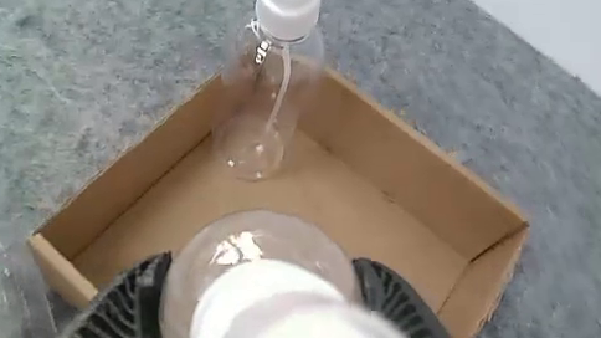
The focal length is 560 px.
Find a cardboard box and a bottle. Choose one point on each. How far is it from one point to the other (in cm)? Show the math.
Cardboard box: at (361, 174), depth ≈ 31.6 cm
Bottle: at (273, 71), depth ≈ 22.1 cm
Offset in the image plane ≈ 6.4 cm
Depth offset = 31.6 - 22.1 = 9.5 cm
Straight-line distance = √(offset in the image plane² + depth offset²) = √(6.4² + 9.5²) = 11.5 cm
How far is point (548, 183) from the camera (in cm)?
34.1
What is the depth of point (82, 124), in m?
0.30
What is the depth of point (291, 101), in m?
0.24
